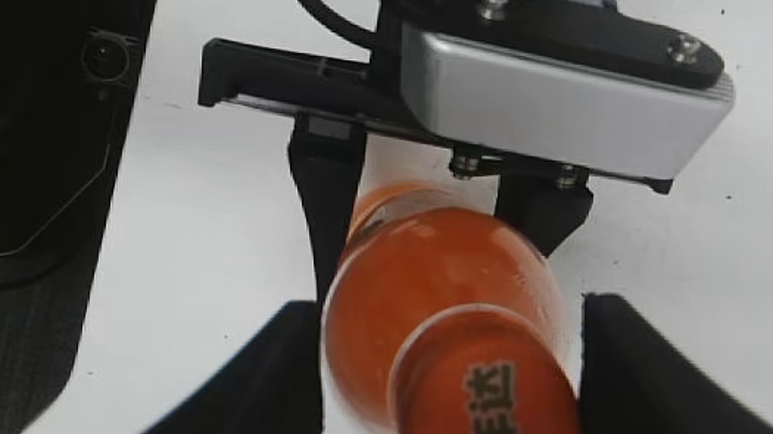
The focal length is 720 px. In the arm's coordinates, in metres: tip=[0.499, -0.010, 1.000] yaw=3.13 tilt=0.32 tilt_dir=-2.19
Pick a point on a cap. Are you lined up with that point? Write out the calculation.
Cap: pixel (488, 433)
Spot straight below the gripper: (454, 351)
Gap right in the picture ~ 0.004 m
Gap up in the picture ~ -0.012 m
Picture right, in the arm's axes = (cos(yaw), sin(yaw)) = (cos(3.13), sin(3.13)) = (-1.000, 0.012)
Picture up, in the arm's axes = (-sin(yaw), cos(yaw)) = (-0.012, -1.000)
Move = gap right * picture right + gap up * picture up = 0.004 * (-1.000, 0.012) + (-0.012) * (-0.012, -1.000) = (-0.004, 0.012) m
Goal = tip + move = (0.499, -0.010) + (-0.004, 0.012) = (0.495, 0.002) m
Length of the move = sqrt((-0.004)**2 + 0.012**2) = 0.013 m
Lined up (within 0.02 m)? 0.013 < 0.02, so yes
